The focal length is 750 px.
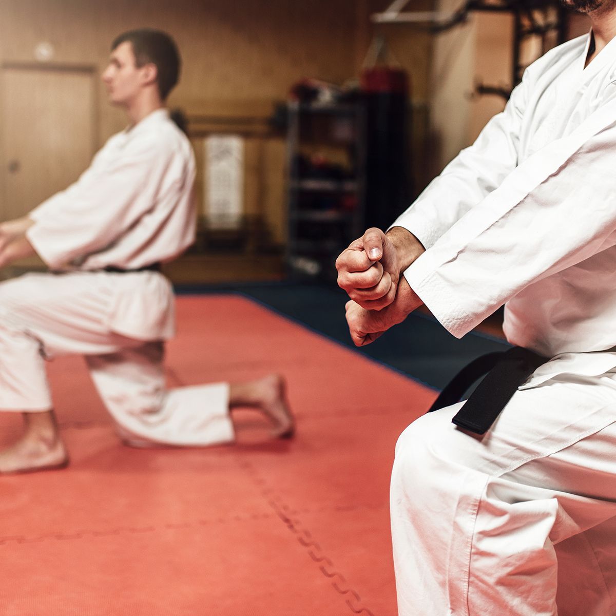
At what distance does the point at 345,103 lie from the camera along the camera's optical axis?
319 inches

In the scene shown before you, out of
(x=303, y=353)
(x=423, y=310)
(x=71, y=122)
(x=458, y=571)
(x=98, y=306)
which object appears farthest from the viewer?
(x=71, y=122)

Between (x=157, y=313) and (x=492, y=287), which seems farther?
(x=157, y=313)

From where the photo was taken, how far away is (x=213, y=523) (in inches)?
86.0

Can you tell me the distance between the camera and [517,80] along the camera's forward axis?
535 cm

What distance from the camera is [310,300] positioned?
6.80 meters

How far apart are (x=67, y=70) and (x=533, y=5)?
16.4 ft

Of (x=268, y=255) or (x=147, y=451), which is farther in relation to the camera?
(x=268, y=255)

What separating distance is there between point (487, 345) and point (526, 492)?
3352mm

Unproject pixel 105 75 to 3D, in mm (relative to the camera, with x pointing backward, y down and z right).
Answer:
(-2867, -884, -769)

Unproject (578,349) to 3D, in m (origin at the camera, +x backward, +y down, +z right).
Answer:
(-1.27, 0.07, 0.46)

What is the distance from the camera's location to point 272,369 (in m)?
4.23

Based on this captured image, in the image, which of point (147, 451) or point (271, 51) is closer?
point (147, 451)

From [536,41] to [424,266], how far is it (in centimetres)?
590

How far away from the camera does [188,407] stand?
111 inches

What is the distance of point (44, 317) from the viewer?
102 inches

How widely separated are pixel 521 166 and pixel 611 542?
69cm

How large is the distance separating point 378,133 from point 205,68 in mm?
2161

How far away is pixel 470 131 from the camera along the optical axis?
288 inches

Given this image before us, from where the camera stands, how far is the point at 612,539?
134cm

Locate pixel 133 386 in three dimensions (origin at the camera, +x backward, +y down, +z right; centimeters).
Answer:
(-274, 29, -63)

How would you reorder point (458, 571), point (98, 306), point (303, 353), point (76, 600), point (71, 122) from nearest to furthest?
point (458, 571)
point (76, 600)
point (98, 306)
point (303, 353)
point (71, 122)

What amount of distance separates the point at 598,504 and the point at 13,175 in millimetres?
8039
